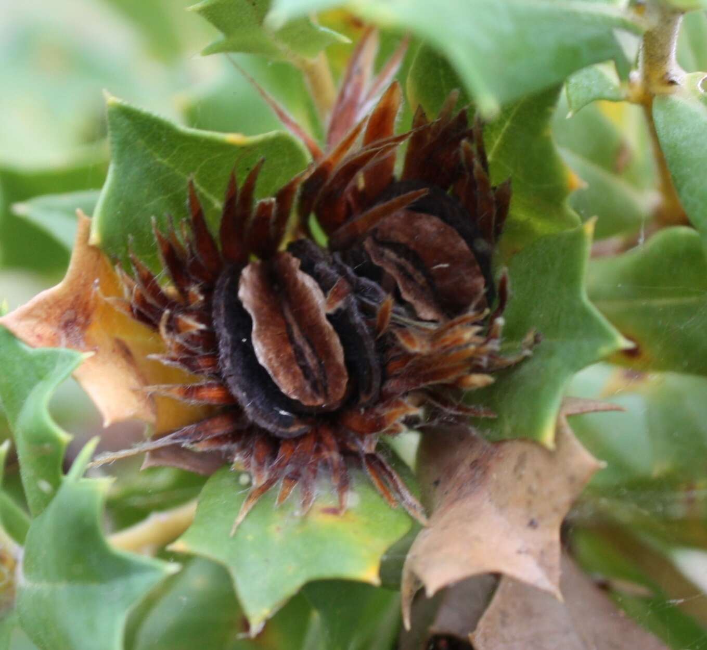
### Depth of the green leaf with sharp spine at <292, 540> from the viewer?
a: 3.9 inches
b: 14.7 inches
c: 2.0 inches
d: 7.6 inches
a: 3.9 inches

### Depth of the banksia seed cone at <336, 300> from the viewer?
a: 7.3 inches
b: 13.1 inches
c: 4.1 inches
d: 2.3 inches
c: 4.1 inches

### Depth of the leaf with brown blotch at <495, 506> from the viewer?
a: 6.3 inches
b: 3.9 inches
b: 3.9 inches

